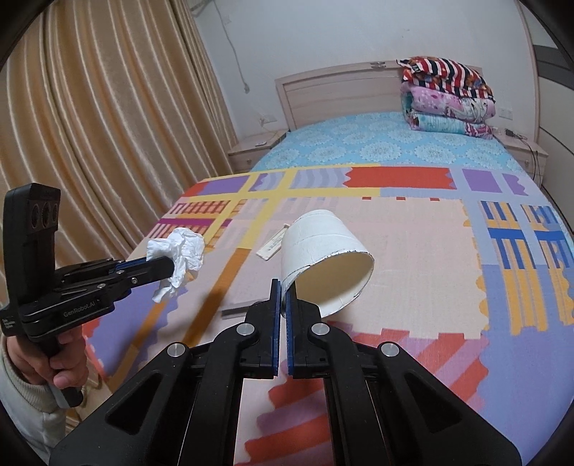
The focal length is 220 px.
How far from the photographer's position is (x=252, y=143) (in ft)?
6.318

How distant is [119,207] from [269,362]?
148.8 cm

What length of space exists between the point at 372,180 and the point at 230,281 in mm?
264

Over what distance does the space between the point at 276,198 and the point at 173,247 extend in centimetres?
22.8

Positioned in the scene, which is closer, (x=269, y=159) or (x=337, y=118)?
(x=269, y=159)

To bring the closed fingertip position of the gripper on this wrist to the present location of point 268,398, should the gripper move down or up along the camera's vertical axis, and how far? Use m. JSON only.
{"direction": "down", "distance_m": 0.104}

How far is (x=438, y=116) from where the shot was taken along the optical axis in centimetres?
98.8

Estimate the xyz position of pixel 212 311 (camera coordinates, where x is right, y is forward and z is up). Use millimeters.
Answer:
(-88, 239, -92)

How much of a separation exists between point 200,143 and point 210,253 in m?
1.724

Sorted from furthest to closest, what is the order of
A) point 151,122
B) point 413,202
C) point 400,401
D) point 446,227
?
point 151,122
point 413,202
point 446,227
point 400,401

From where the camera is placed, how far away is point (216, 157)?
73.20 inches

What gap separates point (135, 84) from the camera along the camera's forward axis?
3.316 ft

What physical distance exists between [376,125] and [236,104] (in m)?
1.415

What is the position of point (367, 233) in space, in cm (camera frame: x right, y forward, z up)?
(9.9, 25.5, 0.1)

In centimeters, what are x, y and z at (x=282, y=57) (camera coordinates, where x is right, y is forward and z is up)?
(-3.4, 145.4, 152.4)

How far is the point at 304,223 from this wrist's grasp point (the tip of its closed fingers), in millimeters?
49

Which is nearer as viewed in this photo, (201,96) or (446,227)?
(446,227)

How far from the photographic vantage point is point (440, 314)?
6.04 inches

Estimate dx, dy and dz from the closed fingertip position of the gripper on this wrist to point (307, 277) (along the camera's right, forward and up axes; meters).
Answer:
(0.013, 0.018, 0.007)

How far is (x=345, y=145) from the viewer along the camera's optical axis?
1.179 m

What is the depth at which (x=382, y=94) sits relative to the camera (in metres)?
1.400

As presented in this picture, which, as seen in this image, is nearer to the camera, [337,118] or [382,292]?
[382,292]

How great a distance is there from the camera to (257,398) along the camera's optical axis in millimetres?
152

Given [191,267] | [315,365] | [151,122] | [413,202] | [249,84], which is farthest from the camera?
[249,84]

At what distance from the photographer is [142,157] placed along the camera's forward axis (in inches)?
48.07

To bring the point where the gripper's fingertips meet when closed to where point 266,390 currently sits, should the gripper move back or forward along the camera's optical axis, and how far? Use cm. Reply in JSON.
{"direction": "forward", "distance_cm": 2.7}

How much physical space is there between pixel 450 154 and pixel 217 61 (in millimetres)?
2151
